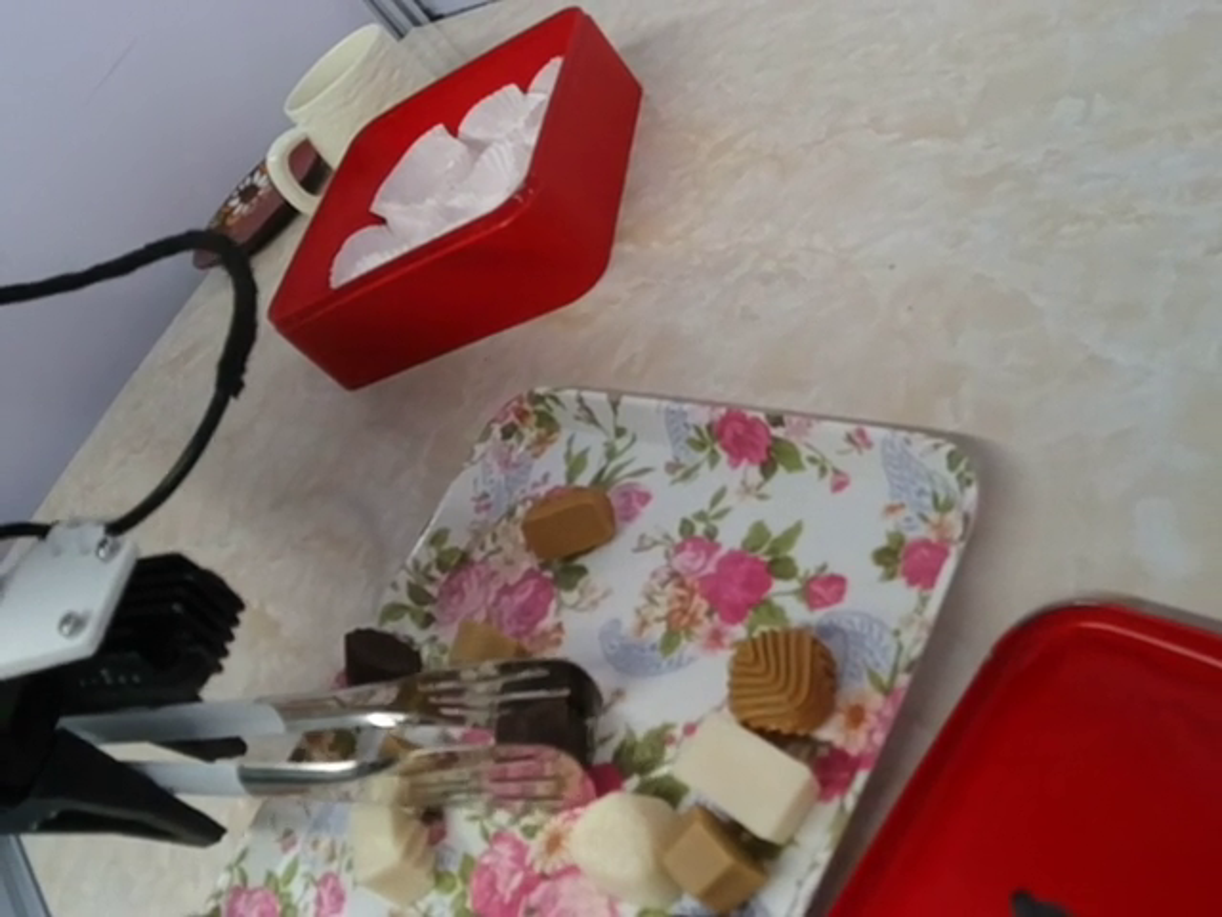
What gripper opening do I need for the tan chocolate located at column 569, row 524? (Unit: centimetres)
Roughly 2.2 cm.
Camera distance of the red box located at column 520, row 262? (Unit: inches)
Roughly 17.0 in.
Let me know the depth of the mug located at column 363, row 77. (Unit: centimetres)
Roughly 61.1 cm.
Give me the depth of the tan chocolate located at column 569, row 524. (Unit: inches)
Roughly 13.2 in.
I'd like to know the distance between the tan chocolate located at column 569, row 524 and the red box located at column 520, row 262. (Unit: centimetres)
Roughly 14.9 cm.
